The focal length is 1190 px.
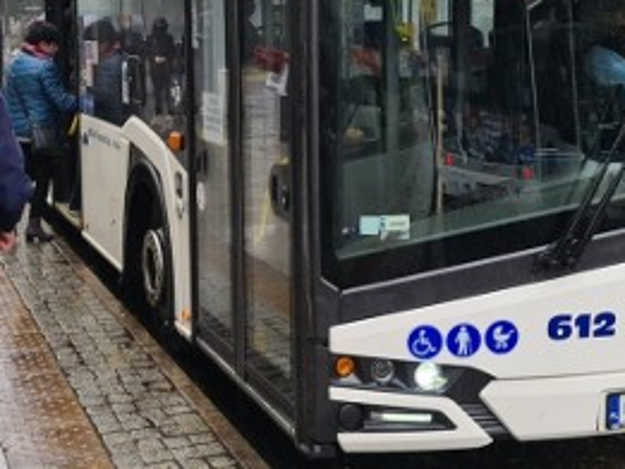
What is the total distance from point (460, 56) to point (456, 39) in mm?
60

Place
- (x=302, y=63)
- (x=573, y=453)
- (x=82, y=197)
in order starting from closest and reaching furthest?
1. (x=302, y=63)
2. (x=573, y=453)
3. (x=82, y=197)

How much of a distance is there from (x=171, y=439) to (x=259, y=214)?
1094mm

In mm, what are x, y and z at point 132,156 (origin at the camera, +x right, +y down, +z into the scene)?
(-1017, -441, 6715)

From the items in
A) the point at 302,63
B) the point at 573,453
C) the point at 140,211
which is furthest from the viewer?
the point at 140,211

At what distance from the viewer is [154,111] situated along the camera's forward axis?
619cm

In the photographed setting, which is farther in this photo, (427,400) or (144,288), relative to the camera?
(144,288)

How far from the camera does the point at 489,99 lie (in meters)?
3.93

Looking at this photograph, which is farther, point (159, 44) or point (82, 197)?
point (82, 197)

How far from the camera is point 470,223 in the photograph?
3976 millimetres

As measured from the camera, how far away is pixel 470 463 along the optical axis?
514cm

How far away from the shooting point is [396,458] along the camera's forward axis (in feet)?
17.1

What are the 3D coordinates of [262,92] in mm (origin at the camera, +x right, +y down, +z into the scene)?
(-190, -538, 4470)

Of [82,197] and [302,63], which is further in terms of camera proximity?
[82,197]

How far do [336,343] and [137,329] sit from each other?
2.99 m

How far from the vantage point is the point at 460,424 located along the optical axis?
4.00m

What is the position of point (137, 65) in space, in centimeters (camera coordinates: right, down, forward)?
(-97, -93, 651)

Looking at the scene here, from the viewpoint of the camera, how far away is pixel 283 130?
166 inches

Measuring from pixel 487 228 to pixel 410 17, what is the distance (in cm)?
74

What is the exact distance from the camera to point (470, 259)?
13.0 ft

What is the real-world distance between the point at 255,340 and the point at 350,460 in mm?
794

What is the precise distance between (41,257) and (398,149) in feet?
17.9

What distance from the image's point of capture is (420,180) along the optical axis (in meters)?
3.94
